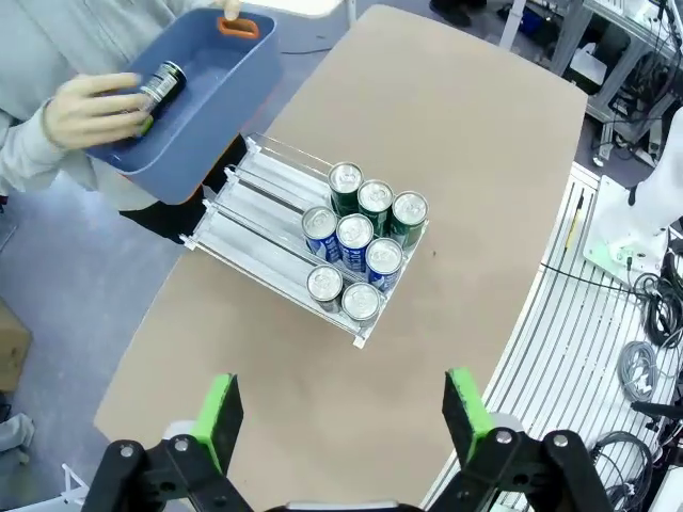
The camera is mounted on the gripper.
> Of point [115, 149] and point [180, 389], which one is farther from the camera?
point [180, 389]
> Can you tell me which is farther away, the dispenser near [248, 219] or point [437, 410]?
dispenser near [248, 219]
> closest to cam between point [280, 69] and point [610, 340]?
point [280, 69]
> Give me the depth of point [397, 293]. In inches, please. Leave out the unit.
25.5
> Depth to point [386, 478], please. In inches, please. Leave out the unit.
22.1
